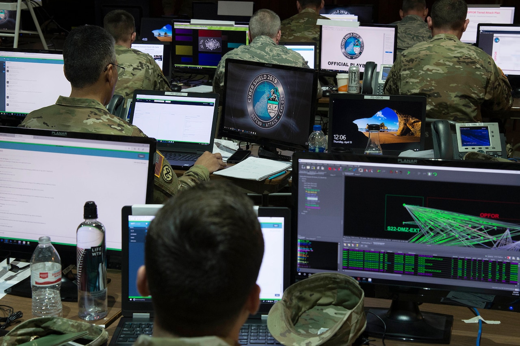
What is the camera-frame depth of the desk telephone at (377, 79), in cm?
410.5
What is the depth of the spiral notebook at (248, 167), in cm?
271.3
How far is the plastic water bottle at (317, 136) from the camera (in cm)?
287.5
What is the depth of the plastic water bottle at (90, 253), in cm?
140.7
